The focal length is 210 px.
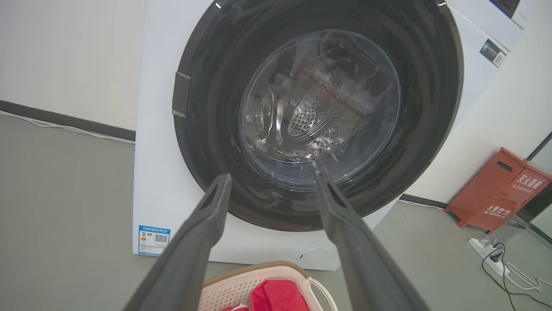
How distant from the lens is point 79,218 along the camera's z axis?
1.795 ft

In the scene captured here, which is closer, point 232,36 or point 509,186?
point 232,36

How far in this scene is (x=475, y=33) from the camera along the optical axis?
0.348 metres

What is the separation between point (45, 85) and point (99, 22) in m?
0.394

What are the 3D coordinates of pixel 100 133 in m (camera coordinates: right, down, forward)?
(-0.735, -0.072, 0.860)

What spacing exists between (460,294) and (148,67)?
3.952 ft

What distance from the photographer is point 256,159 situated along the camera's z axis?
412 mm

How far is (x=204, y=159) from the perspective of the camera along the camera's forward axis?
36.1cm

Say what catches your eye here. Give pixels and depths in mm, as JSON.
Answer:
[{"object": "floor", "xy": [64, 195], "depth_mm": 588}, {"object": "red box", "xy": [500, 190], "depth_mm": 1071}]

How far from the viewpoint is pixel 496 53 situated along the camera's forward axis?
373 mm

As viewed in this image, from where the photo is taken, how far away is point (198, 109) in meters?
0.317

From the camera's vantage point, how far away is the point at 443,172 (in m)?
1.151

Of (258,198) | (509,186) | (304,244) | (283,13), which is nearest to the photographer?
(283,13)

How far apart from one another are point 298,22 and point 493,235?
1764 millimetres

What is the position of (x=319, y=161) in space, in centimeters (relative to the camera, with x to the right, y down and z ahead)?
(9.6, 2.4, 45.4)

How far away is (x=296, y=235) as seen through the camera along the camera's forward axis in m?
0.541

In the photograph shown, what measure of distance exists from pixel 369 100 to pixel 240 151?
266 mm

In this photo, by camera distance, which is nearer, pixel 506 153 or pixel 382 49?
pixel 382 49
